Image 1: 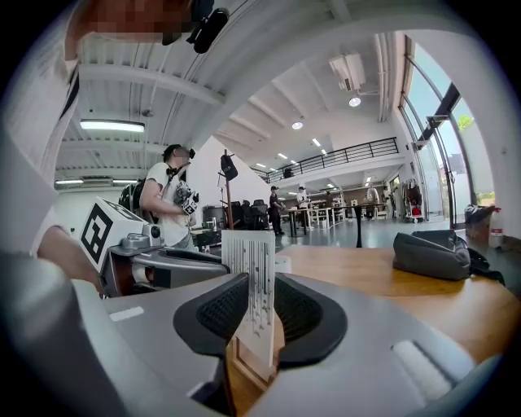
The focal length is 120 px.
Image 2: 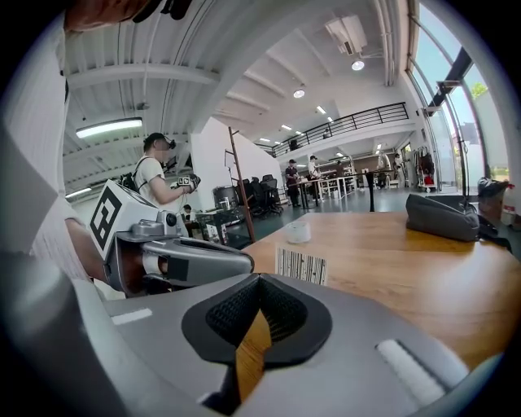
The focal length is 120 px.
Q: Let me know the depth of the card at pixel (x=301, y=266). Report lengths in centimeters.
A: 16.5
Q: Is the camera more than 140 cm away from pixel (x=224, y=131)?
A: yes
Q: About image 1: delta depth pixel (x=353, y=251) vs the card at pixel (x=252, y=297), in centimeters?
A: 45.7
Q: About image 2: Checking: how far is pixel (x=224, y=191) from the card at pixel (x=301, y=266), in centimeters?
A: 293.4
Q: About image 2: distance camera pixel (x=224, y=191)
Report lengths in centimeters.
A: 289.0
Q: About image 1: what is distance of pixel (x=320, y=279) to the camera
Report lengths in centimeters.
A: 38.2
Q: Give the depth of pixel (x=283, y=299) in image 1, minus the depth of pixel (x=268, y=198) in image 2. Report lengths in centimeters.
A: -328.6
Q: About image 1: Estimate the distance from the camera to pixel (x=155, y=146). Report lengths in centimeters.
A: 216.1
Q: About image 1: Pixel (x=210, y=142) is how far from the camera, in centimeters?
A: 304.3
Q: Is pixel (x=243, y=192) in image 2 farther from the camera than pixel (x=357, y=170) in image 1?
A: no
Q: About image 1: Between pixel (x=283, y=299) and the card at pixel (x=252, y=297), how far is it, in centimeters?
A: 3.5
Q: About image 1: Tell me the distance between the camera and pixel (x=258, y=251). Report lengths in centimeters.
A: 10.7
